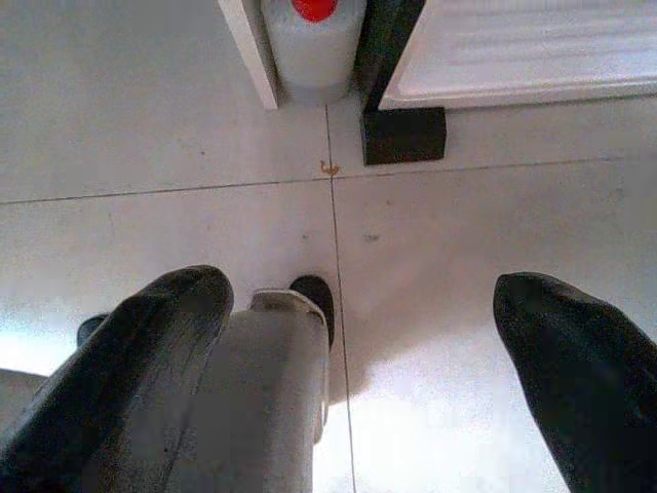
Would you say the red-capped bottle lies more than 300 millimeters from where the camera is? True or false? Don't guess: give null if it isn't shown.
True.
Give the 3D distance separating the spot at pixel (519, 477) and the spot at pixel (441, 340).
241 millimeters.
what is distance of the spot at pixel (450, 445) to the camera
617 millimeters.
